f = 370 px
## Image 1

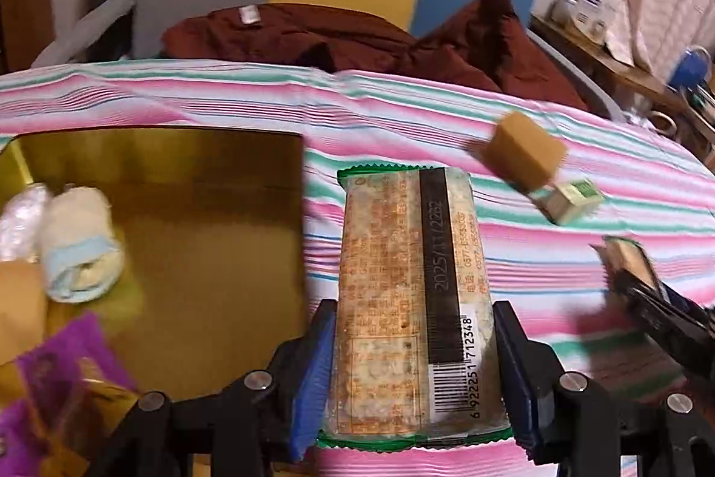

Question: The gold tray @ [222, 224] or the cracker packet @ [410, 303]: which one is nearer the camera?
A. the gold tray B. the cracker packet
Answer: B.

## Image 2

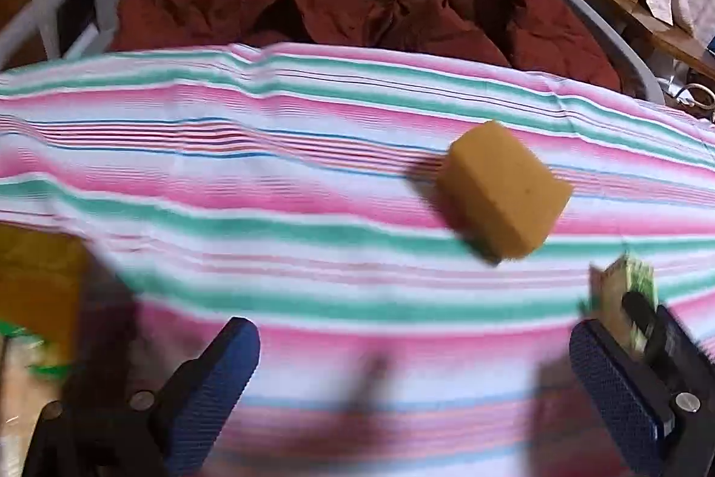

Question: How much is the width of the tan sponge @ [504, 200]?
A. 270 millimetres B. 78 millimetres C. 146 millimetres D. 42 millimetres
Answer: B.

